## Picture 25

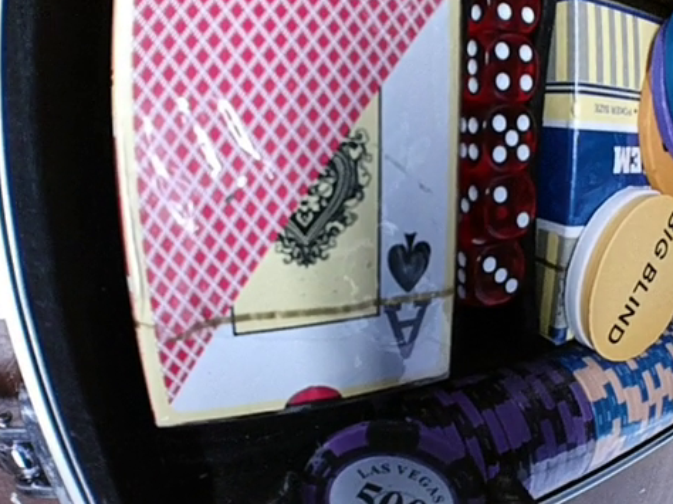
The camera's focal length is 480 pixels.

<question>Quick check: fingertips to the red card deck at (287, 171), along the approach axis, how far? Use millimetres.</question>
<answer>15mm</answer>
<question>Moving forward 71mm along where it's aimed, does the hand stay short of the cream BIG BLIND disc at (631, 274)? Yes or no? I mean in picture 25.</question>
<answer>No</answer>
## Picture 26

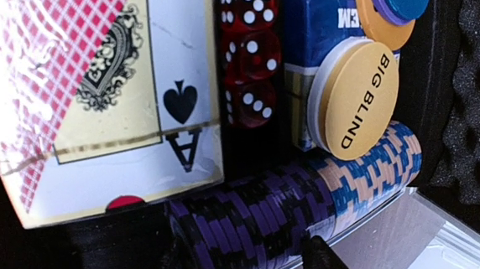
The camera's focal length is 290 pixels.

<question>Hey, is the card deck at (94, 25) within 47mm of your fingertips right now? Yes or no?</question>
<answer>No</answer>
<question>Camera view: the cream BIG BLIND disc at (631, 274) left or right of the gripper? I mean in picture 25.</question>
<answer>Right</answer>
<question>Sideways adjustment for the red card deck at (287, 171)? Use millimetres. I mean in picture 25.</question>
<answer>Left by 18mm</answer>
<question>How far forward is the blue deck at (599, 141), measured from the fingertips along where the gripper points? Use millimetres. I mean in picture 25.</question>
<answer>46mm</answer>
